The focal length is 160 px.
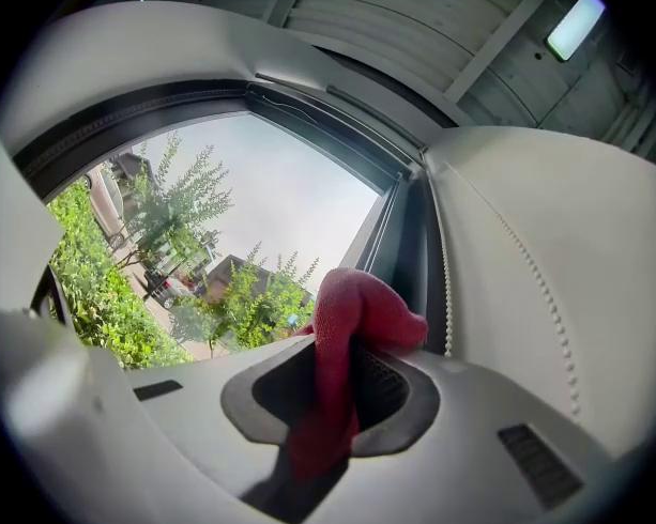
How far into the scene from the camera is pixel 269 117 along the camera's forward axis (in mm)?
468

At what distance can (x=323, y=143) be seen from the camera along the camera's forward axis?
1.532ft

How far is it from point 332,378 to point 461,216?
0.867 ft

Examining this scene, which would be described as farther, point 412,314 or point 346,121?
point 346,121

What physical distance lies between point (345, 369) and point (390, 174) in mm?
504

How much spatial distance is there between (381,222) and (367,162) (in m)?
0.285

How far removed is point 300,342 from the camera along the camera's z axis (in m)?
0.090

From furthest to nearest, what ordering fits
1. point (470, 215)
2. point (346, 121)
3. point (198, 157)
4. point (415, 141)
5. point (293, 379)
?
1. point (198, 157)
2. point (415, 141)
3. point (346, 121)
4. point (470, 215)
5. point (293, 379)

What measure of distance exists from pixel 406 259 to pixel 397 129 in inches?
41.35

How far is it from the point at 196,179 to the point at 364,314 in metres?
3.611

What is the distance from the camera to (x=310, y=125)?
16.33 inches

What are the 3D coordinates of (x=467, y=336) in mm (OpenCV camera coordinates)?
(112, 61, 99)

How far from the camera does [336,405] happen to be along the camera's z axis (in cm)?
8.0

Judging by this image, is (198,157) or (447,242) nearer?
(447,242)

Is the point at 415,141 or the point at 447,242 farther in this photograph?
the point at 415,141

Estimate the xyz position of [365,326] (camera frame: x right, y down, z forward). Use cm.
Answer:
(2.3, 4.1, 9.6)

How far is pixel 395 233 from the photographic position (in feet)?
0.759

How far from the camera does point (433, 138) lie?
740 mm

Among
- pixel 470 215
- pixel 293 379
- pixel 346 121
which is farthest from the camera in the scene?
pixel 346 121

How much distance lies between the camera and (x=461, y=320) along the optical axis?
0.112 meters

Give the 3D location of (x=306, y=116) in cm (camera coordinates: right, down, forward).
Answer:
(-7.0, -45.2, 39.7)

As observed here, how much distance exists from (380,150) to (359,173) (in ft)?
0.353

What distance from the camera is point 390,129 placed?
31.22 inches
